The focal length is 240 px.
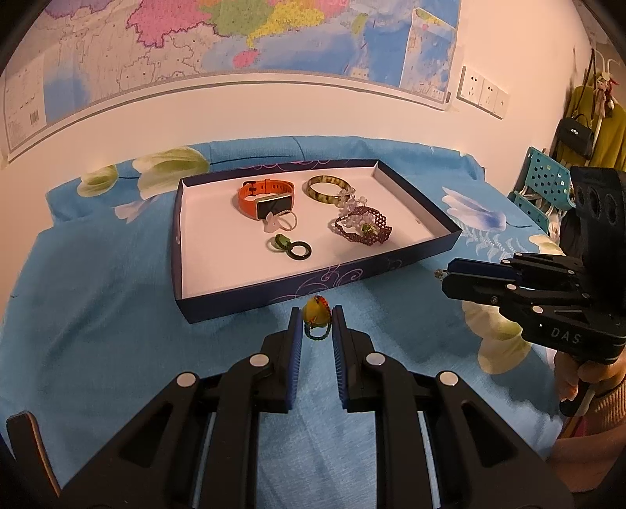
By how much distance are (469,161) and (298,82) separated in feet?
1.608

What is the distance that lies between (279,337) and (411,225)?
247 mm

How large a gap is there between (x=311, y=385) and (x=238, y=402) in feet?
0.316

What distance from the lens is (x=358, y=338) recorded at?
93mm

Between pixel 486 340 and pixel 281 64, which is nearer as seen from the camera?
pixel 486 340

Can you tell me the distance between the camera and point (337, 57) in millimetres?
286

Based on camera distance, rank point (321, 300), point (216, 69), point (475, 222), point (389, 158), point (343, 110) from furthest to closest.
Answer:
point (389, 158) > point (343, 110) > point (475, 222) > point (216, 69) > point (321, 300)

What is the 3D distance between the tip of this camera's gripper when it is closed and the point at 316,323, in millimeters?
9

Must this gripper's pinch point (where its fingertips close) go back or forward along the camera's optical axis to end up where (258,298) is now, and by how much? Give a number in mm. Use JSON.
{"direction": "forward", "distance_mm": 40}

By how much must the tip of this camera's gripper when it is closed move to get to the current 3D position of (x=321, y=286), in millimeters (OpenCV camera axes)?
(5, -7, 63)

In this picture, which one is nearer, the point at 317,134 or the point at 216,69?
the point at 216,69

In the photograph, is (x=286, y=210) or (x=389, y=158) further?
(x=389, y=158)

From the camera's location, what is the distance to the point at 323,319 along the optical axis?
4.81 inches

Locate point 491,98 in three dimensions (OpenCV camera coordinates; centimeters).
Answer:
(47.0, -40.9, 40.7)

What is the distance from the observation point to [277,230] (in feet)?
0.802

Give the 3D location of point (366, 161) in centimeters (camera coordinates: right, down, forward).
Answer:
(8.0, -14.2, 35.1)

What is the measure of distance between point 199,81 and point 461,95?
0.533m

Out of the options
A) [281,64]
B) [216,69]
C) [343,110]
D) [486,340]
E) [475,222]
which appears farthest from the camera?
[343,110]

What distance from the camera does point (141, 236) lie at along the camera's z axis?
21.4cm

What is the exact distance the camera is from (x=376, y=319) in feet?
0.610

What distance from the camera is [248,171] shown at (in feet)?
0.945

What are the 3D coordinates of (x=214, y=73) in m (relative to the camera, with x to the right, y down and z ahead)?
(-0.141, -0.251, 0.248)

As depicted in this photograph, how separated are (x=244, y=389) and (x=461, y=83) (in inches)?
24.68

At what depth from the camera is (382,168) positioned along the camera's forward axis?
0.353 metres

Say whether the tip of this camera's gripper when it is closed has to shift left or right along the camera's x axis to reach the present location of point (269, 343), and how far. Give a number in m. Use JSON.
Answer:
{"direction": "left", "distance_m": 0.018}

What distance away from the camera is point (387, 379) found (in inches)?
2.67

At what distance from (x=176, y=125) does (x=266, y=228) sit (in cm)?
22.8
